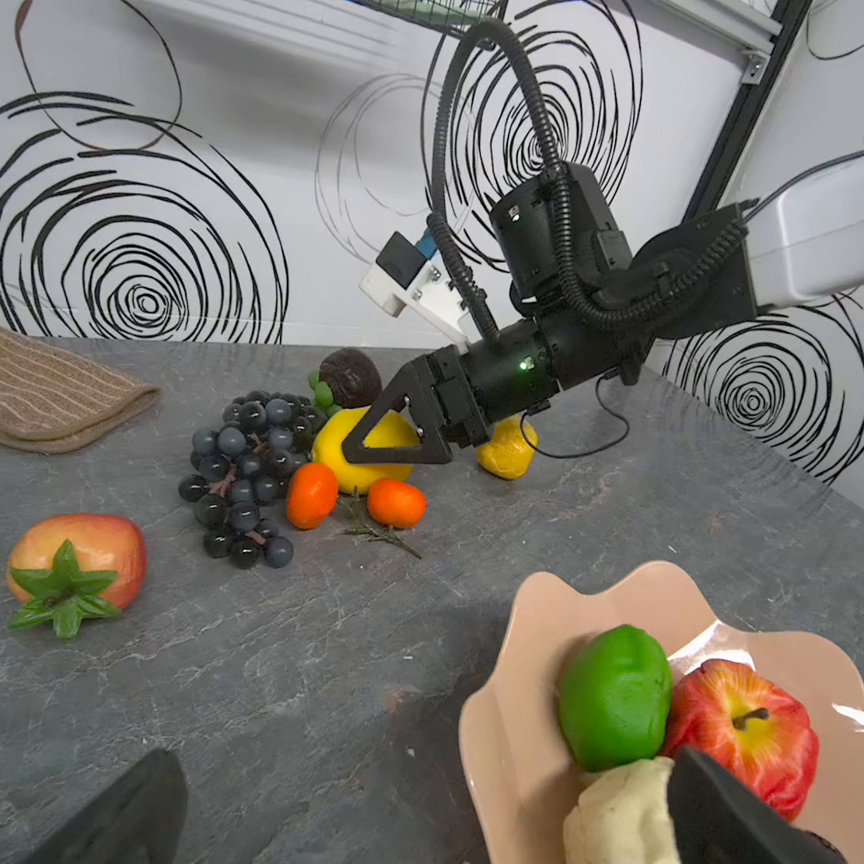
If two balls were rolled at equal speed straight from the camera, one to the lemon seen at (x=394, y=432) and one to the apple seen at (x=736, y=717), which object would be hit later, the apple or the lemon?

the lemon

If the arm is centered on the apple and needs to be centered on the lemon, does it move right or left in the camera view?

left

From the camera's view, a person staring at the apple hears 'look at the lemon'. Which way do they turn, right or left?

left

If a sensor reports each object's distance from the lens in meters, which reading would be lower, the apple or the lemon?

the apple

